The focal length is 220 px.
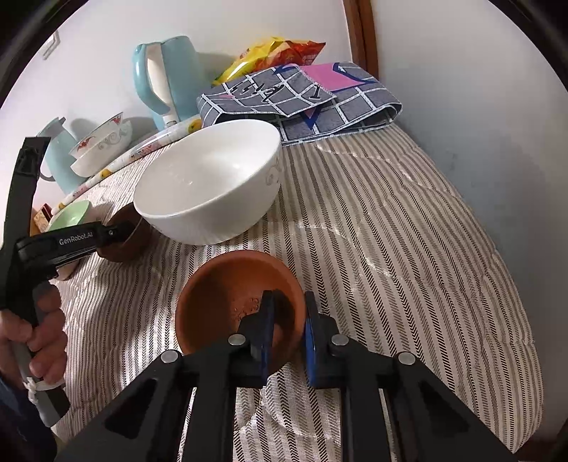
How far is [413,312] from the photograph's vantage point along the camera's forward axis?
113mm

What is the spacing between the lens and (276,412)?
9.4cm

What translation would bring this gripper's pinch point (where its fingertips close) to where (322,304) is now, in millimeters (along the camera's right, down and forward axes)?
(20, 1, -2)

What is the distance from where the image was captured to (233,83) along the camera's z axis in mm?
274

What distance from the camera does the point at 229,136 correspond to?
181 millimetres

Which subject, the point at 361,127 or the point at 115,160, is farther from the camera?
the point at 115,160

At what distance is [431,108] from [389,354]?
402 mm

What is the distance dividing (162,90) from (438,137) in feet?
1.670

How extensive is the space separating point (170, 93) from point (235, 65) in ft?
0.472

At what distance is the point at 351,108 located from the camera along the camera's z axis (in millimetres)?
227

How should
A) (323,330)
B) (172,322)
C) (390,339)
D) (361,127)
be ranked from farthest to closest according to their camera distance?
1. (361,127)
2. (172,322)
3. (390,339)
4. (323,330)

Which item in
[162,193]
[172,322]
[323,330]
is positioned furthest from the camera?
[162,193]

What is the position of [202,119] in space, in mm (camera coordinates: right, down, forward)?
(-108, -155, 231)

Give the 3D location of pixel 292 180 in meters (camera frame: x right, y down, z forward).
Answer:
(0.004, -0.057, 0.199)

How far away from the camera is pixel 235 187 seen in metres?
0.112

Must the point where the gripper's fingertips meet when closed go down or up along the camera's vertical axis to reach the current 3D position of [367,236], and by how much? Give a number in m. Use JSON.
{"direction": "up", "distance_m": 0.040}

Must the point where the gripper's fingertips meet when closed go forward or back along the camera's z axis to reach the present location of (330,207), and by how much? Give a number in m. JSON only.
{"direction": "forward", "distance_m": 0.043}

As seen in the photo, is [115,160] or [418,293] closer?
[418,293]

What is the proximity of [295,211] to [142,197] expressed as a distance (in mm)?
123

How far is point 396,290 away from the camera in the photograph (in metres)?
0.123

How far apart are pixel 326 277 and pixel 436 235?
9.2 centimetres

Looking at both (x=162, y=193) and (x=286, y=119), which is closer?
(x=162, y=193)

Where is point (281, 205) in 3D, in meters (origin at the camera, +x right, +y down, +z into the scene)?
(-0.006, -0.031, 0.183)

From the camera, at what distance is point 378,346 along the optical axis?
0.348 feet

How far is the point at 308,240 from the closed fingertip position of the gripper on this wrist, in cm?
4.8

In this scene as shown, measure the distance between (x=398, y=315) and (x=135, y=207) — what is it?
18.3 cm

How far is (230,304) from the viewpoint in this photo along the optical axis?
0.411 ft
